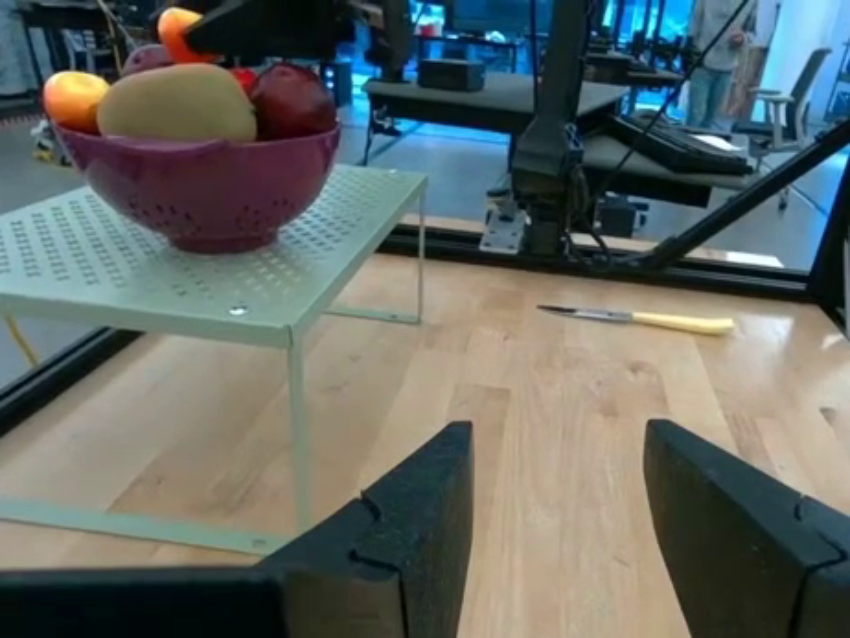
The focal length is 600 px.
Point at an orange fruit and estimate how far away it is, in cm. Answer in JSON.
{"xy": [74, 89], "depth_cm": 28.7}
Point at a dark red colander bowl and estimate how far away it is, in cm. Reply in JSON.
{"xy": [216, 192], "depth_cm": 29.8}
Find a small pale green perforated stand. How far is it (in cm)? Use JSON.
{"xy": [57, 260], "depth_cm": 32.5}
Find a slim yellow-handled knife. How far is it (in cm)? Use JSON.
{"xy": [711, 328], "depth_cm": 65.6}
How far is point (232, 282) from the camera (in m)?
0.319
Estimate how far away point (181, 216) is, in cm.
30.5
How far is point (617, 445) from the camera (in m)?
0.470
